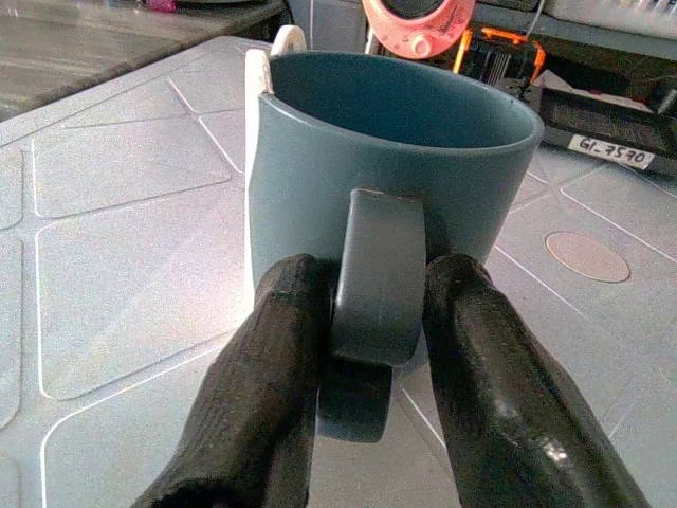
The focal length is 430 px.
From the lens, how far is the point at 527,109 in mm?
125

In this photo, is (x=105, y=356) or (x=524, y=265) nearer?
(x=105, y=356)

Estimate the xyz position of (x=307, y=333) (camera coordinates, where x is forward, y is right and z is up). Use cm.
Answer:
(7.0, -0.5, -1.4)

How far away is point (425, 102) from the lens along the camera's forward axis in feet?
0.515

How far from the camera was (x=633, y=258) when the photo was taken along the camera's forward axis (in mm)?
246

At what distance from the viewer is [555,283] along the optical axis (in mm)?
215

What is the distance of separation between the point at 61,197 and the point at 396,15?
16.23 inches

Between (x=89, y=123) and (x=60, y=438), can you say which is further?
(x=89, y=123)

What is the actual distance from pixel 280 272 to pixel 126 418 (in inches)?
2.98

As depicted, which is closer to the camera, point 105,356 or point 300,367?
point 300,367

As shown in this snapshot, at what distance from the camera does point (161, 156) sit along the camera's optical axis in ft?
0.856

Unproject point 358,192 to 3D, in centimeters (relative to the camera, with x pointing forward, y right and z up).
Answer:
(8.9, 0.4, 1.2)

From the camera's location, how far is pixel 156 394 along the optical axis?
0.131 meters

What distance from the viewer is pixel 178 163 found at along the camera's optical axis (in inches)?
10.10

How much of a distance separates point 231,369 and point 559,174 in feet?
1.097

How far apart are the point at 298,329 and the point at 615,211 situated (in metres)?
0.300

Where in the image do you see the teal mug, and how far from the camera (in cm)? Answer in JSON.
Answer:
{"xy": [390, 147], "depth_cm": 8.3}

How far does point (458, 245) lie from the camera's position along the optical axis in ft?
0.344
